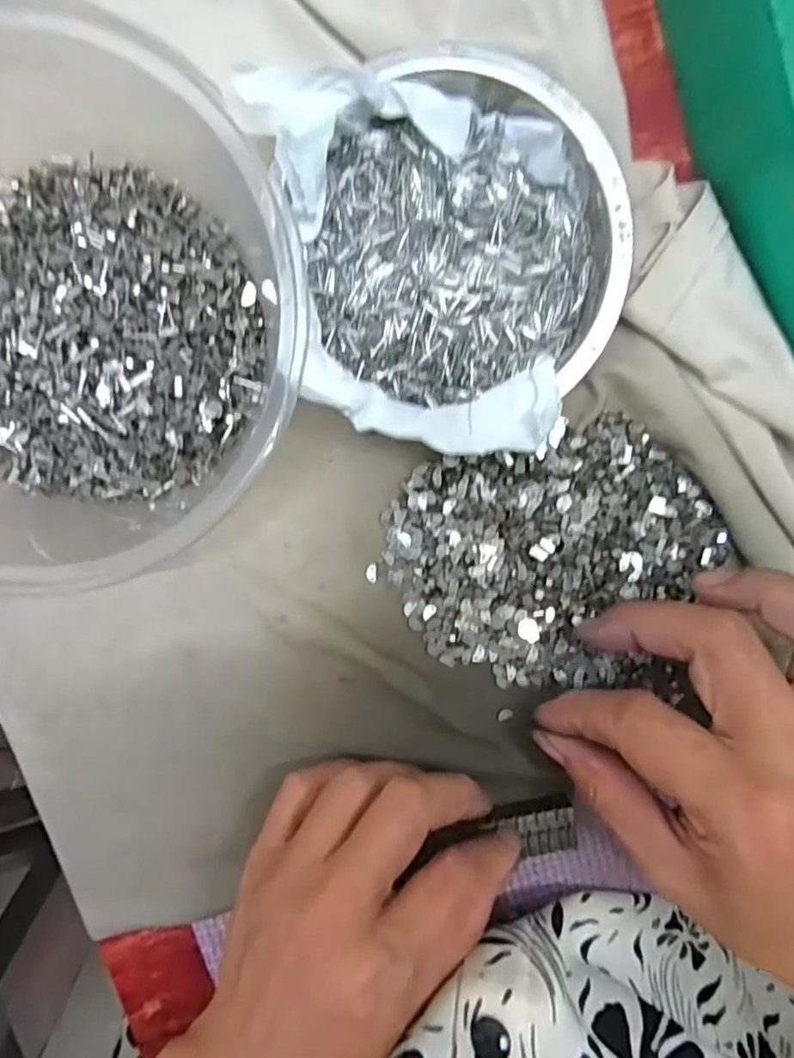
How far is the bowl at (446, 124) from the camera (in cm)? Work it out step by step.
Opposite edges: (444, 47), (444, 454)
Physical size ≈ 13.8 cm
Size in the image = 454 - 47 = 407 px
Focal length ≈ 640 px
Distance from the camera = focal length · physical size / size in the image = 640 · 13.8 / 407 = 21.7 cm
